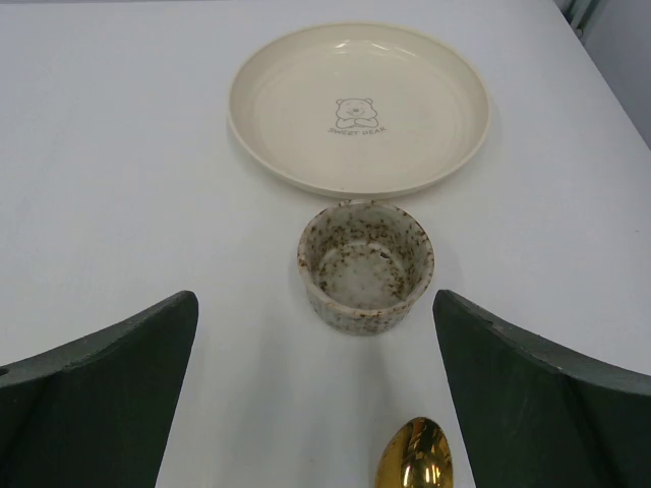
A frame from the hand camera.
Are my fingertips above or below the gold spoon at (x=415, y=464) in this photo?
Above.
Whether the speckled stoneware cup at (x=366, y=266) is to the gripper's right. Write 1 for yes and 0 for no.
1
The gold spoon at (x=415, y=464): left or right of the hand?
Right.
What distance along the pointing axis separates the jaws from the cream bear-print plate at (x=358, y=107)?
22.0cm.
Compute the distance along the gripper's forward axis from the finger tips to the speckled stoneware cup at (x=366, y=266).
6.7cm.
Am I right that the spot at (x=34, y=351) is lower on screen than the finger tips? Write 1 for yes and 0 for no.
1.
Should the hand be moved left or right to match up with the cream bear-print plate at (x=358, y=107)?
Right.
